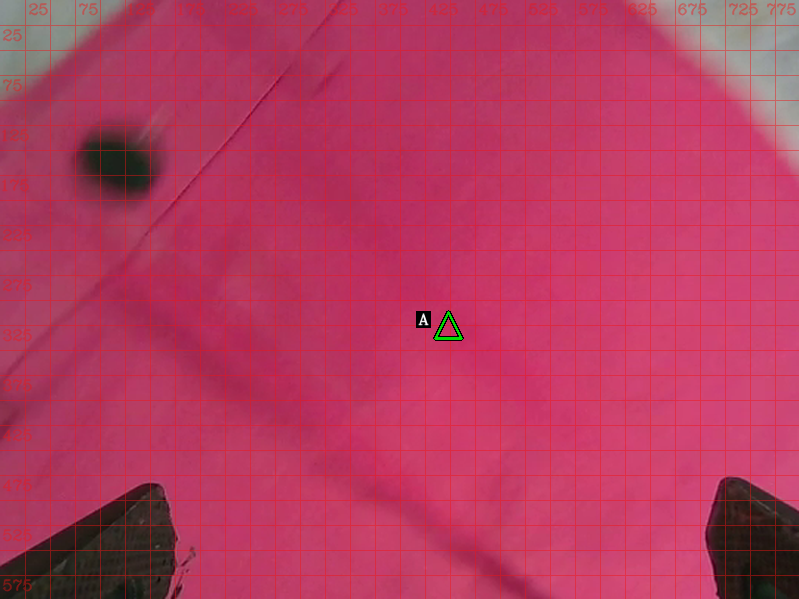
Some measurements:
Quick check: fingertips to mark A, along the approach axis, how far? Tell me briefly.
Depth-wise, along the approach, mark A lies in front of the fingers by 12.0 centimeters.
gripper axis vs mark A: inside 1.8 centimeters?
no
